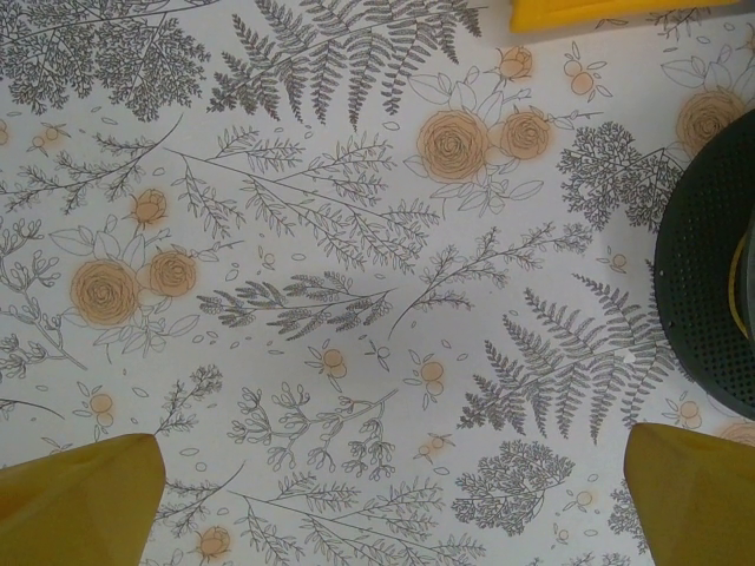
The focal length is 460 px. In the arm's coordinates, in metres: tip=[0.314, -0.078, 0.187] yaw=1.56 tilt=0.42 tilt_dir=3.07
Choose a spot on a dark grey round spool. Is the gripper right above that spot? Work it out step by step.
Dark grey round spool: at (708, 261)
Where the gripper would land: (380, 332)
Error right in the image ~ 0.188 m
Error up in the image ~ 0.038 m
Image right, in the arm's axes = (cos(yaw), sin(yaw)) = (cos(1.56), sin(1.56)) = (0.011, 1.000)
Image up, in the arm's axes = (-sin(yaw), cos(yaw)) = (-1.000, 0.011)
Move = error right * image right + error up * image up = 0.188 * (0.011, 1.000) + 0.038 * (-1.000, 0.011) = (-0.036, 0.188) m
Target = tip + move = (0.314, -0.078) + (-0.036, 0.188) = (0.278, 0.110) m
Distance to move = sqrt((-0.036)**2 + 0.188**2) = 0.191 m
Lined up (within 0.02 m)? 0.191 >= 0.02, so no
